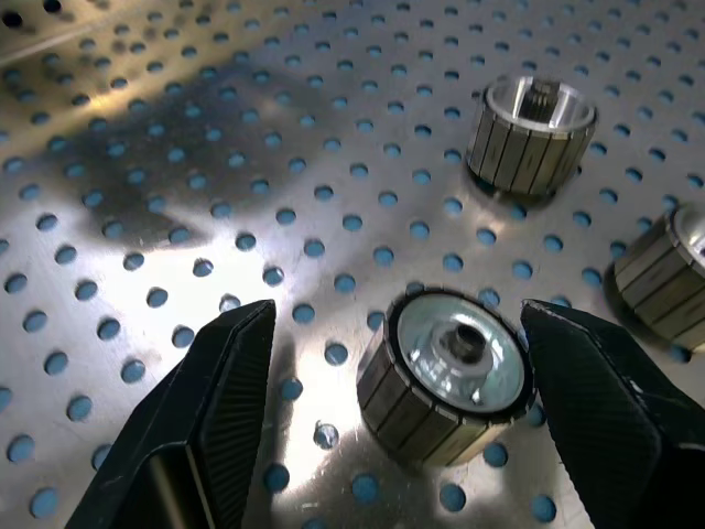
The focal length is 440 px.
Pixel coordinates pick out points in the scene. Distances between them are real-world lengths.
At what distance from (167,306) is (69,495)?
4.9cm

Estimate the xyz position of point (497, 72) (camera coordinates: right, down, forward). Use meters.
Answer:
(0.063, -0.081, 0.181)

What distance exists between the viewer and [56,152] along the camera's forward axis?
151mm

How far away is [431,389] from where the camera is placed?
0.085 meters

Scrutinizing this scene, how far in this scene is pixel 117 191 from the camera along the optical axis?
5.62 inches

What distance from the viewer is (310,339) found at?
120mm

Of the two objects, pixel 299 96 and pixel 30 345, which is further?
pixel 299 96

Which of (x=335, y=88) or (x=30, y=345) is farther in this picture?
(x=335, y=88)

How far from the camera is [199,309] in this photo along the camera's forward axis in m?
0.123

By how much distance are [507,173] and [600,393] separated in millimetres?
84

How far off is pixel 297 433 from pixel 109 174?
107 millimetres

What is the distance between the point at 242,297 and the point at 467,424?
7.2cm

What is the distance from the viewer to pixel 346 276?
0.131 meters

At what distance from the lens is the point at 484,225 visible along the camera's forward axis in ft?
0.466

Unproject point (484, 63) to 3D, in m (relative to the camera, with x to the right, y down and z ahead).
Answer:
(0.059, -0.086, 0.184)

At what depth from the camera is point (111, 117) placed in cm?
16.1

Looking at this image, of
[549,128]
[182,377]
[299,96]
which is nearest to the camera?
[182,377]

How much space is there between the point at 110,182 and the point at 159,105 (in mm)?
40

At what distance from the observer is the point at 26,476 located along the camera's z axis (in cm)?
9.9

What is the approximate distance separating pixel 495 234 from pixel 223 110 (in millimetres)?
110

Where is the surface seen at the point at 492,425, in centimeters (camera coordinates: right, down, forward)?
(2.8, 3.1, 8.2)

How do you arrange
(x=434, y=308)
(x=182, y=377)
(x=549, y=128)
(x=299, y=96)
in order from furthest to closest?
(x=299, y=96)
(x=549, y=128)
(x=434, y=308)
(x=182, y=377)
